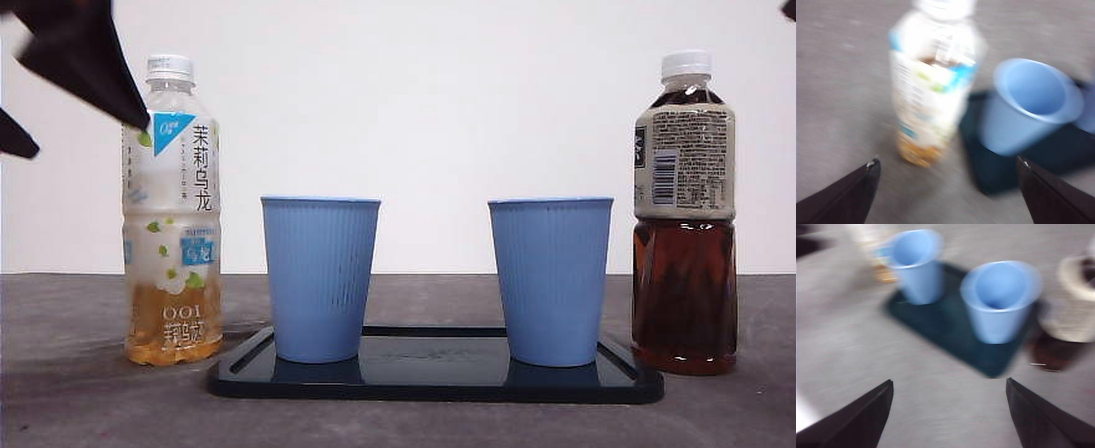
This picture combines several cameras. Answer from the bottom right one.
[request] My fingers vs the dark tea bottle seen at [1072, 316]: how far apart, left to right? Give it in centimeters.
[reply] 11.6 centimeters to the right or so.
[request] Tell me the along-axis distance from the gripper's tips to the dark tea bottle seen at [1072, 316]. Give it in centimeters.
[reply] It's 9.0 centimeters.
